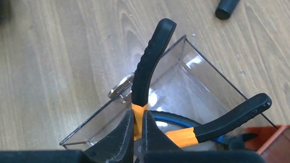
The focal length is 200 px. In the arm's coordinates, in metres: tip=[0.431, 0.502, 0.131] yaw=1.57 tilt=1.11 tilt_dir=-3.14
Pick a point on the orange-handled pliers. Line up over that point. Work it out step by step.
Orange-handled pliers: at (152, 61)
Where the gripper would land: (143, 124)
Gap right in the image ≈ 0.009 m
Gap up in the image ≈ 0.029 m
Image right, in the arm's axes = (cos(yaw), sin(yaw)) = (cos(1.57), sin(1.57)) = (0.001, 1.000)
Image up, in the arm's axes = (-sin(yaw), cos(yaw)) = (-1.000, 0.001)
Move = gap right × image right + gap up × image up = 0.009 × (0.001, 1.000) + 0.029 × (-1.000, 0.001) = (-0.029, 0.009) m
Target = tip + move = (0.431, 0.502) + (-0.029, 0.009) = (0.402, 0.511) m
Length of the move = √((-0.029)² + 0.009²) = 0.030 m
Already lined up (within 0.02 m)? 0.030 ≥ 0.02, so no
